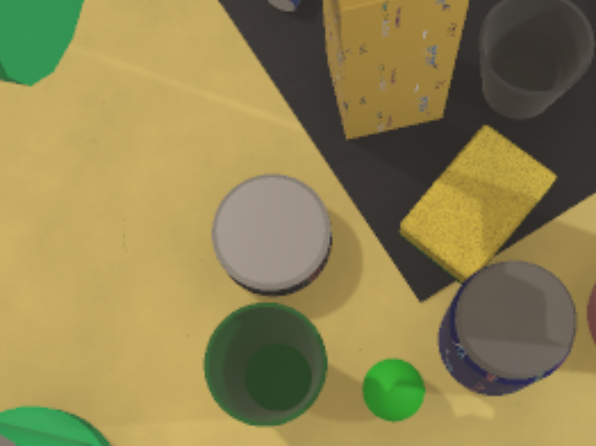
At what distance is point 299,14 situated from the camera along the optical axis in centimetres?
74.9

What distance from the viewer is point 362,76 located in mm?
610

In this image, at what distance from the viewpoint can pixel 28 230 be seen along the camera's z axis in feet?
2.37

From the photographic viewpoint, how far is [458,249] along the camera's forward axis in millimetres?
665

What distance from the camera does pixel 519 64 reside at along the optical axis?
2.372 ft

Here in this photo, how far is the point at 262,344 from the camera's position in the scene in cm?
67.8

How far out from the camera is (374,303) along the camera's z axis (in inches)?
27.21
